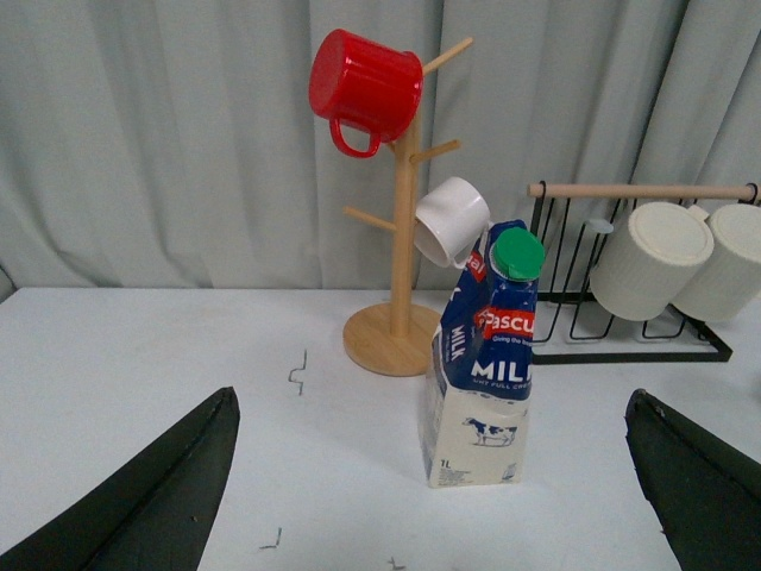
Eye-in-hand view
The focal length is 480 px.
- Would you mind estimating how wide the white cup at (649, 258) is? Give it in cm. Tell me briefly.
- About 7.7 cm, judging by the image.
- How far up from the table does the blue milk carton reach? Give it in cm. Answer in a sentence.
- Its top is 21.0 cm up.
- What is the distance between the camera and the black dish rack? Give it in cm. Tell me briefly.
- 54.2 cm from the camera.
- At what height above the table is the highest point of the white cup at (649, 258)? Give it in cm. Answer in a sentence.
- It reaches 16.8 cm.
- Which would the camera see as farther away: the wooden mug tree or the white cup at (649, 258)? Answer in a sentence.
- The wooden mug tree is further.
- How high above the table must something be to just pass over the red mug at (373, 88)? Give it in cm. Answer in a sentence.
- It reaches 30.5 cm.
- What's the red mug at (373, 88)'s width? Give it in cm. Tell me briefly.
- About 8.7 cm across.
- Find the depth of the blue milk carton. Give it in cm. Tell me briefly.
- Estimated at 31.7 cm.
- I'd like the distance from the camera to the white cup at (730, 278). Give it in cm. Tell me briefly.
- Roughly 43.6 cm.
